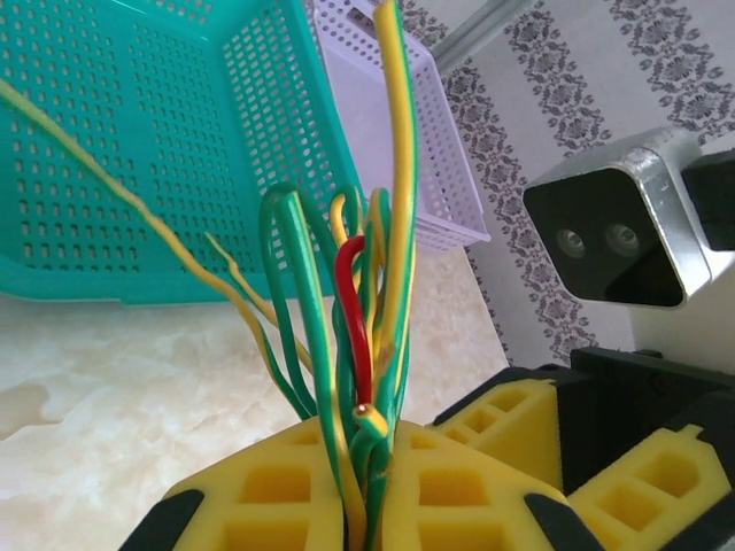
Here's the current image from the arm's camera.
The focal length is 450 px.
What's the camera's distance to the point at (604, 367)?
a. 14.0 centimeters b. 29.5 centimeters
a. 14.0 centimeters

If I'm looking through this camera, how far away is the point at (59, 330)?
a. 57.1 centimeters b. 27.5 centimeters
b. 27.5 centimeters

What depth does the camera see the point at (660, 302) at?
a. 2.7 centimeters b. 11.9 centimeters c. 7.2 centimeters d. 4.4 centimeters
b. 11.9 centimeters

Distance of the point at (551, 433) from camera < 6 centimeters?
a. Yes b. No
b. No

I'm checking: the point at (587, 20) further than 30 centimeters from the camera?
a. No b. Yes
b. Yes

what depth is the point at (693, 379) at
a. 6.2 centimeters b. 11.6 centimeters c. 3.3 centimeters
b. 11.6 centimeters

